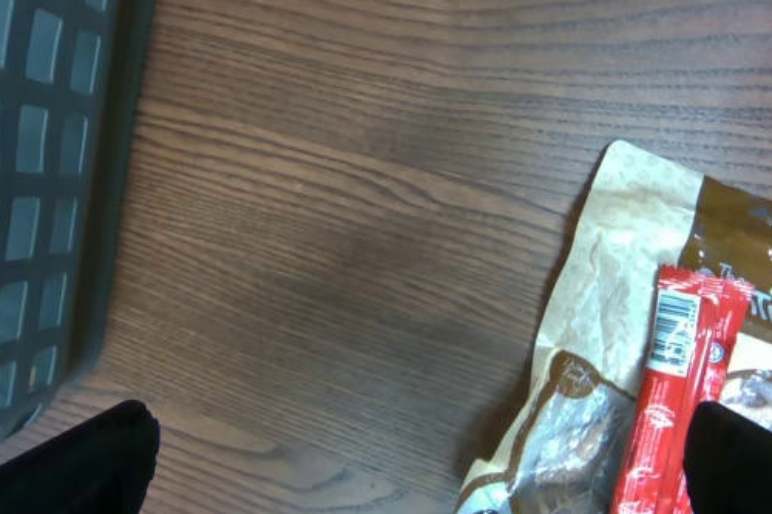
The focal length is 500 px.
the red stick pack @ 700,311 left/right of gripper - right
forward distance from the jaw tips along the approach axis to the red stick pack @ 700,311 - 99 mm
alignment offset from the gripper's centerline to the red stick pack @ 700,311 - right 116 mm and down 37 mm
